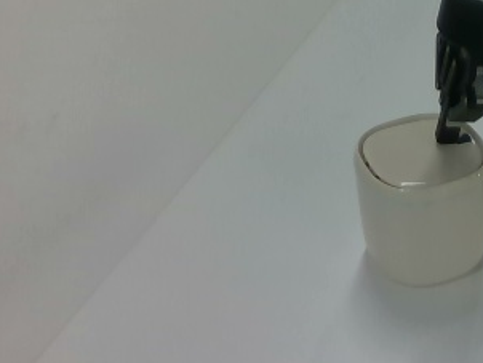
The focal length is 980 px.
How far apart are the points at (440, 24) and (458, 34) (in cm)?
2.5
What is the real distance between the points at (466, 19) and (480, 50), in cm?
3.3
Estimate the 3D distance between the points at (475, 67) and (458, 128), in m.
0.090
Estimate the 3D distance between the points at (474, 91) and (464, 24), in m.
0.065
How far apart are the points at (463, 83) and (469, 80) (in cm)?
1.4
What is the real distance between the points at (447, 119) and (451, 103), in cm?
2.7
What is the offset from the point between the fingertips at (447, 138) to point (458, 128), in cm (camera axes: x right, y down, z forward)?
0.9, -0.9, -2.4
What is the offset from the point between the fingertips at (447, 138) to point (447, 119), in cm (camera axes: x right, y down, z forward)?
-0.2, -1.9, -2.5
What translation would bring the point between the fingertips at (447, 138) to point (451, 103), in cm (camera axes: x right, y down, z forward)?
0.1, -3.4, -4.8
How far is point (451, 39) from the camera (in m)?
0.888
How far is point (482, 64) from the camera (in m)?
0.895
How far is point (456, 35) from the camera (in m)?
0.884
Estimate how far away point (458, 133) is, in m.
0.972
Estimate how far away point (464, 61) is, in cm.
90.9
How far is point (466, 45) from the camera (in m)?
0.884
